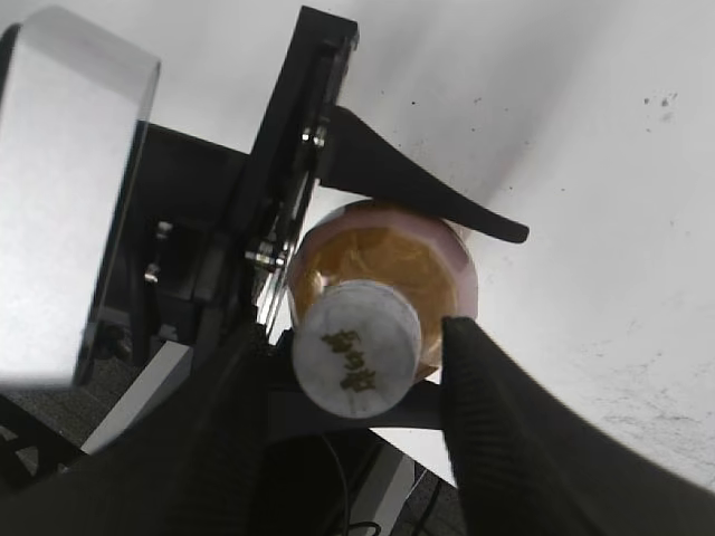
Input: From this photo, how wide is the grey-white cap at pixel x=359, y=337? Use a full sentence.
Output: Side to side, the width of the grey-white cap at pixel x=359, y=337 is about 2.7 centimetres.
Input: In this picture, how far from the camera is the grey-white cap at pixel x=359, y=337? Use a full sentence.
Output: Looking through the camera, the grey-white cap at pixel x=359, y=337 is about 11.9 centimetres away.
